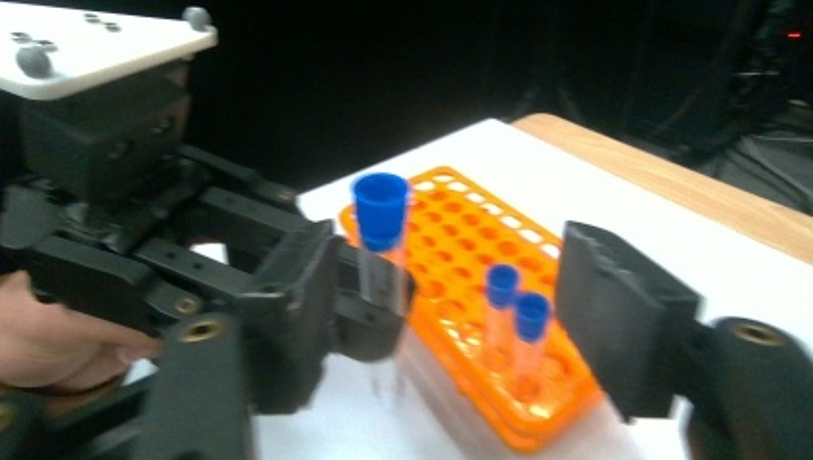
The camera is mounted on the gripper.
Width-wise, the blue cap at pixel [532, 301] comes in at 0.5 inches.
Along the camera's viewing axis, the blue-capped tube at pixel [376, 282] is 5.6 inches out.
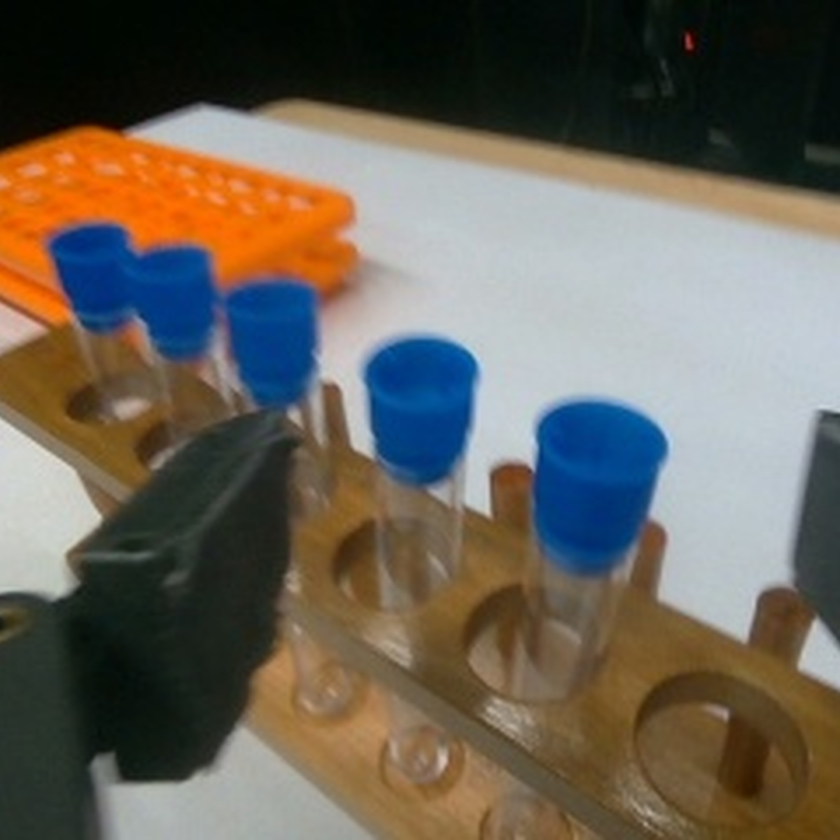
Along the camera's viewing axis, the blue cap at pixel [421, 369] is 4.4 inches out.
